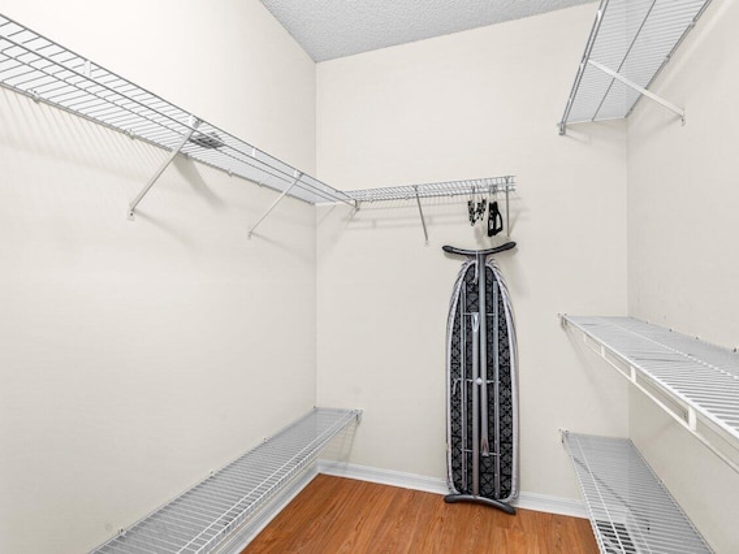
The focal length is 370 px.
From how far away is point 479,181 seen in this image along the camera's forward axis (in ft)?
6.69

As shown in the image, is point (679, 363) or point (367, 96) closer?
point (679, 363)

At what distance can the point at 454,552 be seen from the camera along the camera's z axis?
1.70 m

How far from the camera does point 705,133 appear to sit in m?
1.14

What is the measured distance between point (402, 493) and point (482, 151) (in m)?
2.06

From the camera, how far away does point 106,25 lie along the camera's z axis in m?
1.21

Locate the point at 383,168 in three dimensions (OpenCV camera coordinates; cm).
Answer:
(9, -69, 238)

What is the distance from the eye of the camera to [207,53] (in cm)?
162

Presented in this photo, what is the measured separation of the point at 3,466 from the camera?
0.95 m

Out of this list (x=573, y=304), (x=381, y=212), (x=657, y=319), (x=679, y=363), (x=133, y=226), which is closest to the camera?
(x=679, y=363)

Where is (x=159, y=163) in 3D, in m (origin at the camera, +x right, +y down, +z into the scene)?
(-0.78, -0.42, 1.40)

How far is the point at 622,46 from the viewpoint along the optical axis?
147 cm

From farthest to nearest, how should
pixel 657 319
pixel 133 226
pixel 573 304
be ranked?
pixel 573 304
pixel 657 319
pixel 133 226

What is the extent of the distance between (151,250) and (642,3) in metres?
1.86

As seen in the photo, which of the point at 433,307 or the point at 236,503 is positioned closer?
the point at 236,503

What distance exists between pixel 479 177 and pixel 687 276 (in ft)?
3.85

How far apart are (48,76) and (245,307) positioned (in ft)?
3.67

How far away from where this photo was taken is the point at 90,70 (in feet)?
3.05

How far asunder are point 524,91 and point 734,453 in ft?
6.17

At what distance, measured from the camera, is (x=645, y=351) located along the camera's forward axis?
1050 mm

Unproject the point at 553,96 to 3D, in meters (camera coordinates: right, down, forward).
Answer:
(1.02, -0.99, 2.04)

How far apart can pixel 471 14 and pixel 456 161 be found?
79 cm

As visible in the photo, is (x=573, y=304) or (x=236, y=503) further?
(x=573, y=304)
